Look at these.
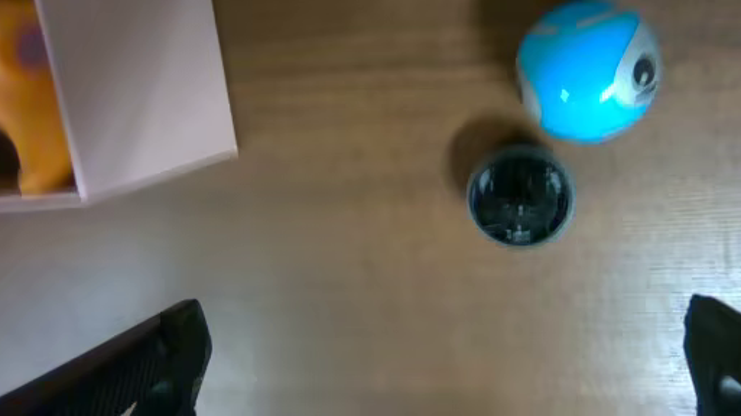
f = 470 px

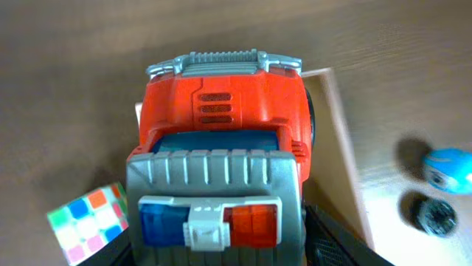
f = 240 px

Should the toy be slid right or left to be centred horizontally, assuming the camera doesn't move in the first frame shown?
right
